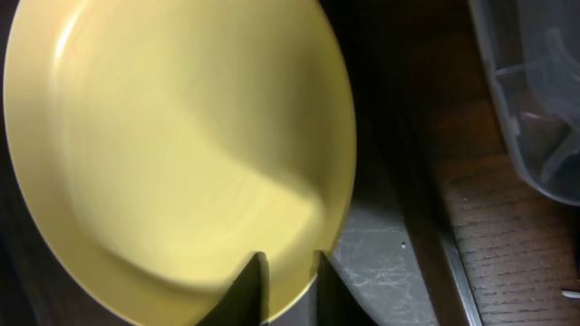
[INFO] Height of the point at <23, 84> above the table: 1.5 cm
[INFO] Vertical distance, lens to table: 11.8 cm
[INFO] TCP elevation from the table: 3.7 cm
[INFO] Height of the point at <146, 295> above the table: 1.6 cm
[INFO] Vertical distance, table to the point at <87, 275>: 2.2 cm
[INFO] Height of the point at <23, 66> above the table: 1.5 cm
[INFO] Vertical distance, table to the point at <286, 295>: 2.2 cm
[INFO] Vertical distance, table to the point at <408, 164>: 0.0 cm
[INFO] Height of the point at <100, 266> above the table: 1.6 cm
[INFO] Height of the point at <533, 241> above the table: 0.0 cm
